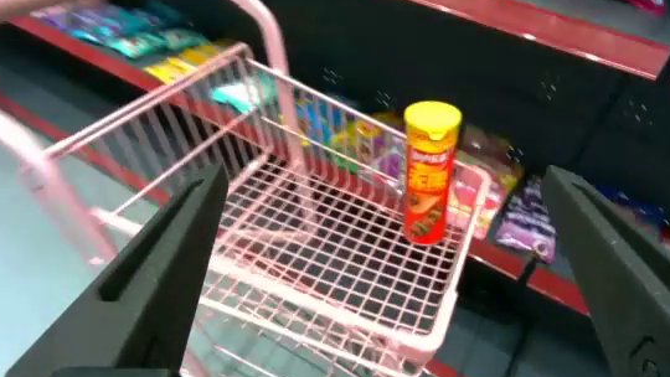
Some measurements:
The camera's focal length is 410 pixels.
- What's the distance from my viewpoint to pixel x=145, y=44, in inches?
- 46.0 in
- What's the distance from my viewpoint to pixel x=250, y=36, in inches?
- 46.3 in
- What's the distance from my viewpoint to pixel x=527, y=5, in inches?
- 20.7 in
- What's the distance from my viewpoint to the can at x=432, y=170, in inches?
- 20.6 in
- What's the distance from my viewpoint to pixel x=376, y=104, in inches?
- 42.6 in
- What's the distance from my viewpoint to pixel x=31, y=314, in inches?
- 45.2 in
